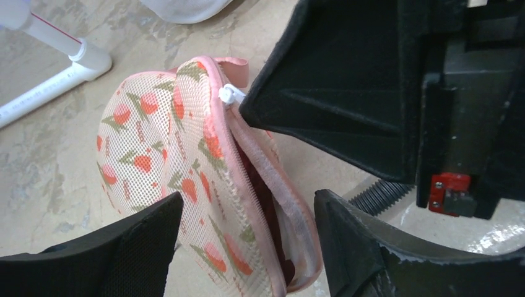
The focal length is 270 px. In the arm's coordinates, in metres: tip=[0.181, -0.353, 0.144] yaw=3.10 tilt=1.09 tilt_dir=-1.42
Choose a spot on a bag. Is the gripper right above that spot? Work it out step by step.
Bag: pixel (246, 200)
Going straight down, the gripper lands at: (252, 195)
Gap right in the image ~ 0.009 m, after correcting for the viewing angle (in raw pixels, the point is left of the landing spot)
Gap up in the image ~ -0.005 m
Image right, in the arm's axes = (cos(yaw), sin(yaw)) = (cos(3.10), sin(3.10)) = (-0.999, 0.042)
Image up, in the arm's axes = (-sin(yaw), cos(yaw)) = (-0.042, -0.999)
Move = gap right * image right + gap up * image up = 0.009 * (-0.999, 0.042) + (-0.005) * (-0.042, -0.999) = (-0.009, 0.005) m
New position = tip + move = (0.181, -0.353) + (-0.009, 0.005) = (0.172, -0.348) m
Distance to move = sqrt((-0.009)**2 + 0.005**2) = 0.010 m
Lined up (within 0.02 m)? 0.010 < 0.02, so yes
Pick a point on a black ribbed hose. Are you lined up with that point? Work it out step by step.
Black ribbed hose: pixel (374, 200)
Going straight down, the gripper lands at: (252, 195)
Gap right in the image ~ 0.068 m
Gap up in the image ~ 0.001 m
Image right, in the arm's axes = (cos(yaw), sin(yaw)) = (cos(3.10), sin(3.10)) = (-0.999, 0.042)
Image up, in the arm's axes = (-sin(yaw), cos(yaw)) = (-0.042, -0.999)
Move = gap right * image right + gap up * image up = 0.068 * (-0.999, 0.042) + 0.001 * (-0.042, -0.999) = (-0.068, 0.002) m
New position = tip + move = (0.181, -0.353) + (-0.068, 0.002) = (0.113, -0.351) m
Distance to move = sqrt((-0.068)**2 + 0.002**2) = 0.068 m
Lined up (within 0.02 m)? 0.068 >= 0.02, so no
